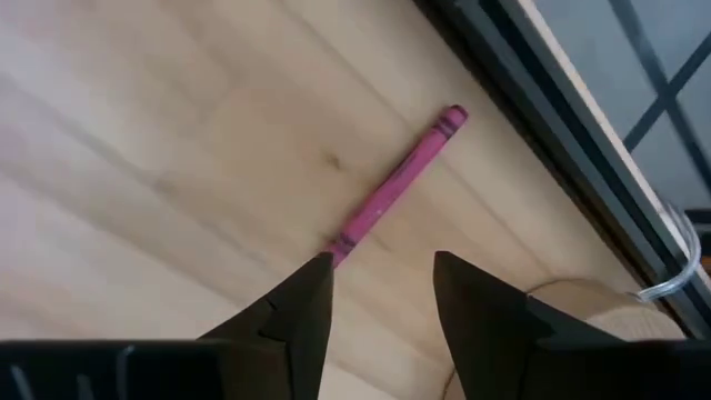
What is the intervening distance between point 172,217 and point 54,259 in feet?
0.12

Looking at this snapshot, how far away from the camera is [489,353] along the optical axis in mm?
73

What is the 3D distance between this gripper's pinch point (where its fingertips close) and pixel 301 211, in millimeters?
45

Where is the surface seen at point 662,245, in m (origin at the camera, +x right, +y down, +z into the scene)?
(0.164, 0.022, 0.188)

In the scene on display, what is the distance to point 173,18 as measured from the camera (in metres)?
0.11

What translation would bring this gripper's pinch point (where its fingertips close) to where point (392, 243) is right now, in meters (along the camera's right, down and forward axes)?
(0.007, -0.001, 0.046)

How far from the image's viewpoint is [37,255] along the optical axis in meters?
0.11

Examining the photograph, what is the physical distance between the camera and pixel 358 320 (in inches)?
6.19

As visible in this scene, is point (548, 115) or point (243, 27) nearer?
point (243, 27)

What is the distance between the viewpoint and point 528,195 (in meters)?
0.17

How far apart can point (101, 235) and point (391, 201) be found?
0.10 m

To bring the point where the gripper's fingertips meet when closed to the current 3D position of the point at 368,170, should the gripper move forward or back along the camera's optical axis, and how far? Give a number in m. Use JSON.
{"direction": "forward", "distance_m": 0.035}

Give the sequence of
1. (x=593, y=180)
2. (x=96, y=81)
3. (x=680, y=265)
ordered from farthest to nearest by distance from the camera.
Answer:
(x=680, y=265) > (x=593, y=180) > (x=96, y=81)

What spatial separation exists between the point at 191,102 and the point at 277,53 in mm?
33

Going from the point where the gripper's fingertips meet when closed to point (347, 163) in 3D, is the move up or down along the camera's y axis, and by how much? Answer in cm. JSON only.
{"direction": "up", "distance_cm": 3.4}

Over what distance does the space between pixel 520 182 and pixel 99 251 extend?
6.85 inches

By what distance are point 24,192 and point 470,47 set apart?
0.16m

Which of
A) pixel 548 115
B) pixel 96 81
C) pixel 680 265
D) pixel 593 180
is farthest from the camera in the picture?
pixel 680 265

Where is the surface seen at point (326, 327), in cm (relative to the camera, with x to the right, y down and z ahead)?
(-0.7, 3.1, 9.1)

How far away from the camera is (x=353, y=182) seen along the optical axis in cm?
14.3

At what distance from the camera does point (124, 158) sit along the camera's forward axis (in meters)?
0.12

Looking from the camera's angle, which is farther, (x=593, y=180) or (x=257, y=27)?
(x=593, y=180)

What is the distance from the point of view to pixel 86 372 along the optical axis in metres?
0.04

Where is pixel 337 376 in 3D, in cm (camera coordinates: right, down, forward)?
(-0.7, 7.7, 16.0)

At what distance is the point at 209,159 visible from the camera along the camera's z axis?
0.12m
